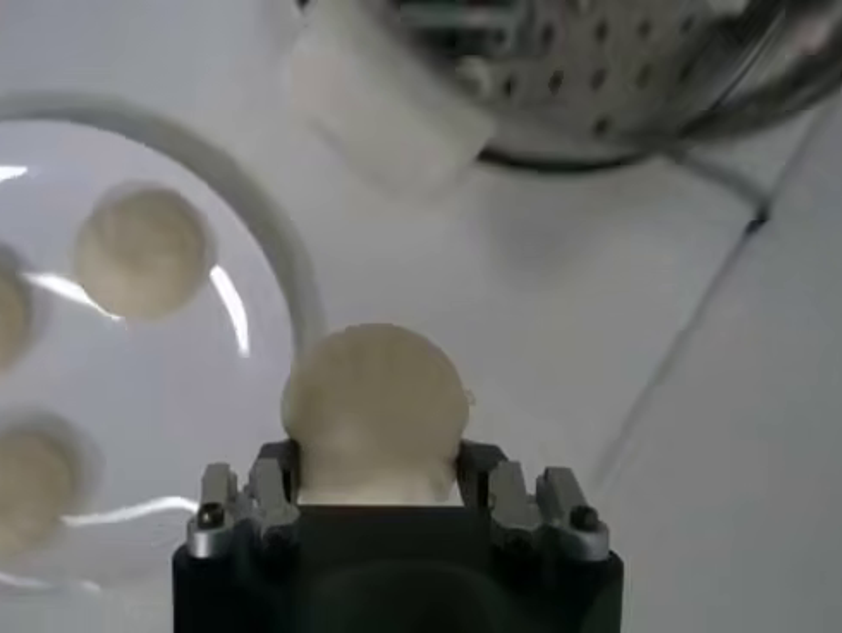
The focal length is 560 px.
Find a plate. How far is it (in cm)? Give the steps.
Pixel: (160, 389)
Endpoints: (44, 122), (44, 589)
Size in pixels = 589 - 122 = 467 px
Physical size ≈ 36.0 cm
Distance = focal length · physical size / size in pixels = 560 · 36.0 / 467 = 43.2 cm
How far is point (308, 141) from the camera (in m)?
0.427
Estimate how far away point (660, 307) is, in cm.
50.2
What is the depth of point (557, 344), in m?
0.492
